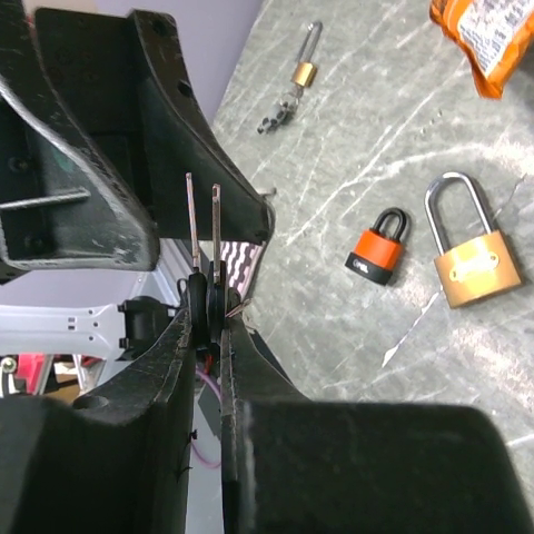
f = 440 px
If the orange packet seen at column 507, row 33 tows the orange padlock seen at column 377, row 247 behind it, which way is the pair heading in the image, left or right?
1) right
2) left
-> 1
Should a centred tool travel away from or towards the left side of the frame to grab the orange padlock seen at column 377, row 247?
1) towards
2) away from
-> 2
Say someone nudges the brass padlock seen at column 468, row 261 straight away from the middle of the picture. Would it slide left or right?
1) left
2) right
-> 2
